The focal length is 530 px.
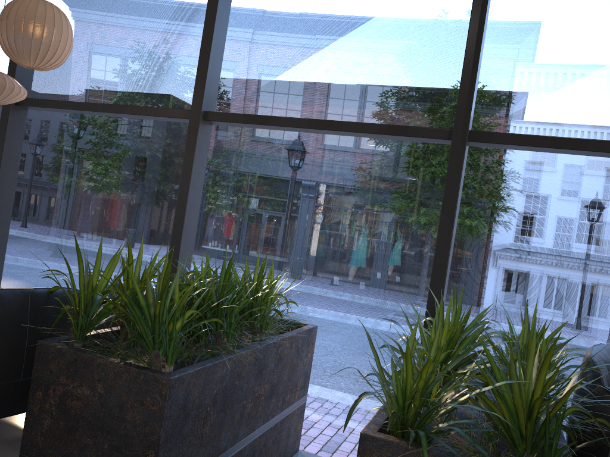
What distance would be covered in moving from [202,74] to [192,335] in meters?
2.29

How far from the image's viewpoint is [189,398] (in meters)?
2.24

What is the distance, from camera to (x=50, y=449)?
2.26 metres

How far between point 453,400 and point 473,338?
0.51 m

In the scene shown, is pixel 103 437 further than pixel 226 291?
No

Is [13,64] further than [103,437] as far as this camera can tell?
Yes

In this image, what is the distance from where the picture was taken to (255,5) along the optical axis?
434cm

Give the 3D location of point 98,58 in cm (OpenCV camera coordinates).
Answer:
(-190, -157, 487)

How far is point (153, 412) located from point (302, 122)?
2.49 metres

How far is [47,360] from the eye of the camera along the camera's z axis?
90.4 inches

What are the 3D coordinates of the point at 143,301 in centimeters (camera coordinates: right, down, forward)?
(-69, 31, 226)

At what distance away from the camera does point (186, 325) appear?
2525mm

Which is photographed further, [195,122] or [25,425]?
[195,122]

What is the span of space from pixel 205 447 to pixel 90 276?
936 mm

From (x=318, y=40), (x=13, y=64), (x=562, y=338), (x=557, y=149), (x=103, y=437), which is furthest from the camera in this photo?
(x=13, y=64)

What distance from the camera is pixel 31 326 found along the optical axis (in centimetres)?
242

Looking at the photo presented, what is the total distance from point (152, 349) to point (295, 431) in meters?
1.79

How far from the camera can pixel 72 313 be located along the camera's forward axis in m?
2.42

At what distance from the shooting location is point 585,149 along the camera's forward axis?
10.9ft

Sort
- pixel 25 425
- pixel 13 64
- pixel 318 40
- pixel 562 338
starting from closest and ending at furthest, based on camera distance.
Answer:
1. pixel 25 425
2. pixel 562 338
3. pixel 318 40
4. pixel 13 64

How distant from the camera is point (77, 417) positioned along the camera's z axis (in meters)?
2.23

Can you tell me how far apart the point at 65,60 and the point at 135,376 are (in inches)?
102

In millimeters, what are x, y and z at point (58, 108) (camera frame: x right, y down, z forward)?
(-2247, -1098, 4807)
